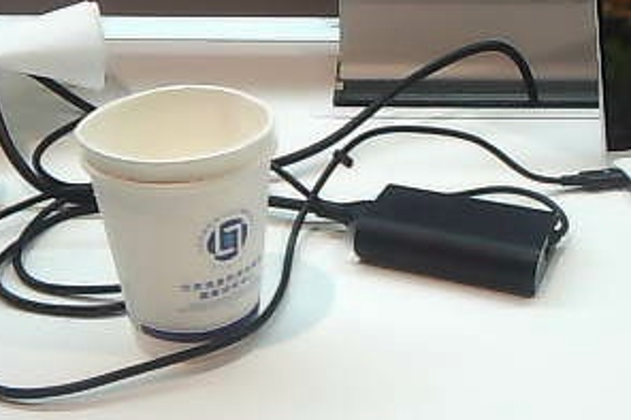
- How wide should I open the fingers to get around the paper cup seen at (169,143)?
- 6.4 centimeters
